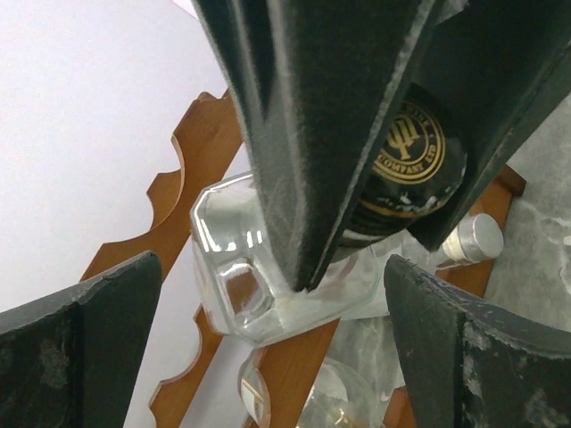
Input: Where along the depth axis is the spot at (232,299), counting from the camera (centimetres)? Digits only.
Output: 13.7
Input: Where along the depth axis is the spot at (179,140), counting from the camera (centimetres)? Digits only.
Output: 22.2
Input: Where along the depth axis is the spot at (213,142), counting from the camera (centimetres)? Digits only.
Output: 22.9
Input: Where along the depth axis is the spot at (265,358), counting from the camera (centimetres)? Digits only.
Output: 22.9
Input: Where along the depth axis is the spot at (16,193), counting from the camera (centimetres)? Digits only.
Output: 47.0
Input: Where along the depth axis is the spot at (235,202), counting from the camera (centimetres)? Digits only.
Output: 14.3
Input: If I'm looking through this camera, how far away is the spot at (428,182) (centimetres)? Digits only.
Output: 7.2
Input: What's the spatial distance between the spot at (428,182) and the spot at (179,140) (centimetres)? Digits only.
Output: 17.8
